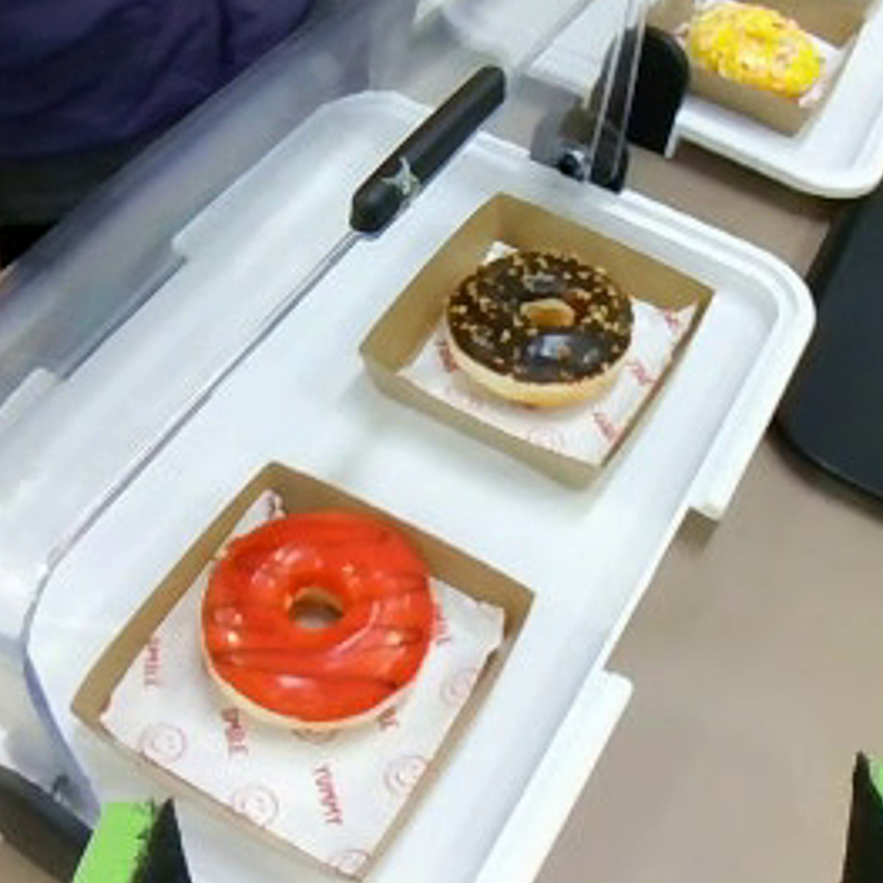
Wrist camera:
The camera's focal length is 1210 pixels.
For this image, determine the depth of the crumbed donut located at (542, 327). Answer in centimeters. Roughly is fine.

58

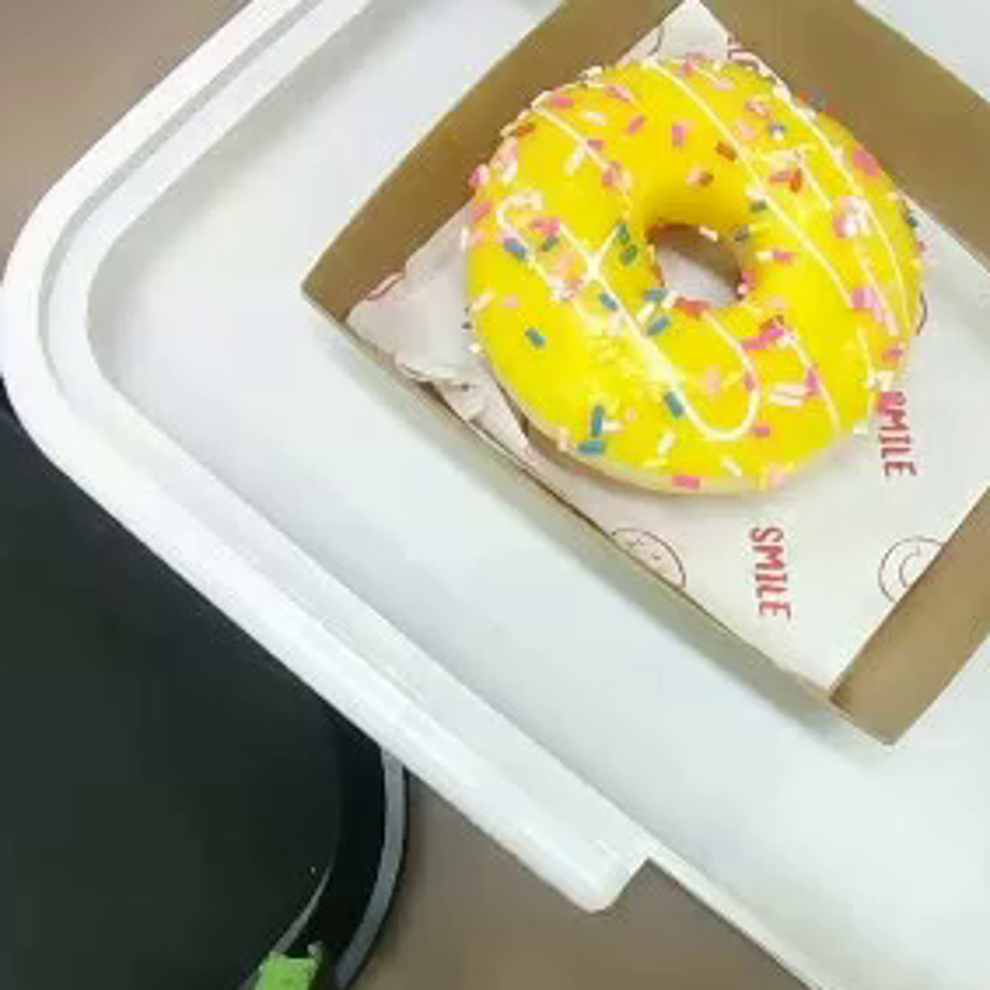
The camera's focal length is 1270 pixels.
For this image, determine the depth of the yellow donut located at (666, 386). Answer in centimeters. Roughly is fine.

21

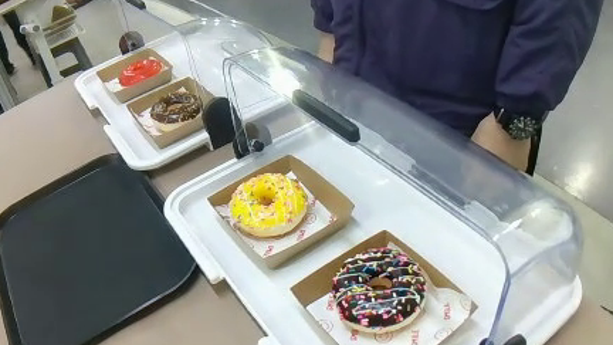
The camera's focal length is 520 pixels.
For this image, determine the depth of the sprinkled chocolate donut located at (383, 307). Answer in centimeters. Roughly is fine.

45

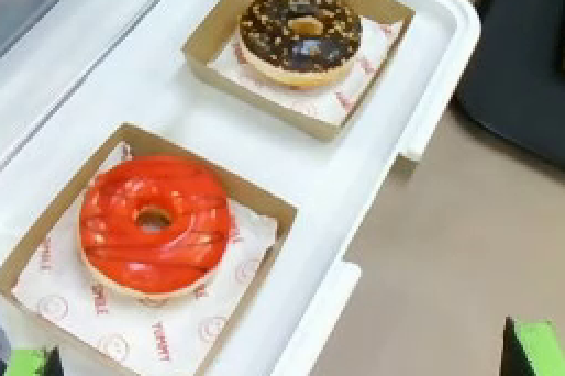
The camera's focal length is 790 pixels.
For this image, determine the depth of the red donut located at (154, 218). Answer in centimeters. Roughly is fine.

48

